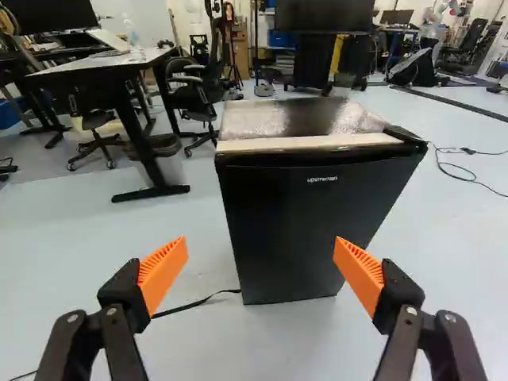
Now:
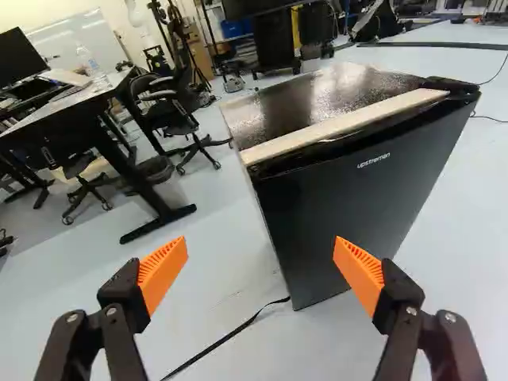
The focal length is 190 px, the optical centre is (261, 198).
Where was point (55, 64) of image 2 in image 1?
[104, 24]
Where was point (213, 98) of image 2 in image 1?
[241, 96]
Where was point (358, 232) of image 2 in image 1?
[309, 242]
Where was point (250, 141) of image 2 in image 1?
[232, 136]
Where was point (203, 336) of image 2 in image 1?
hidden
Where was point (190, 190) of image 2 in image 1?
[189, 172]
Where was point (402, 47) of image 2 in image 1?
[430, 99]
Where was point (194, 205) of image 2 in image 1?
[188, 187]
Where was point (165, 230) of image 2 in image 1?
[154, 201]
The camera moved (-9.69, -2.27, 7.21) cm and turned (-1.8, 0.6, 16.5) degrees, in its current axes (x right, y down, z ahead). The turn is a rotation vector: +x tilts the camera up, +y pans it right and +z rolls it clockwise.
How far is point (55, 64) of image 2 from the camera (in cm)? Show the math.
Match in image 1: (104, 24)
Lens distortion: too large to triangulate
Depth ≈ 283.2 cm
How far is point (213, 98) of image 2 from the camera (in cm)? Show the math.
Match in image 1: (241, 96)
Lens distortion: small
With the camera's turn undone = (241, 96) rotated by (1.8, -0.6, -16.5) degrees = (209, 98)
Shift in x = 209 − 213 = -4 px, too small to triangulate
Depth ≈ 351.6 cm
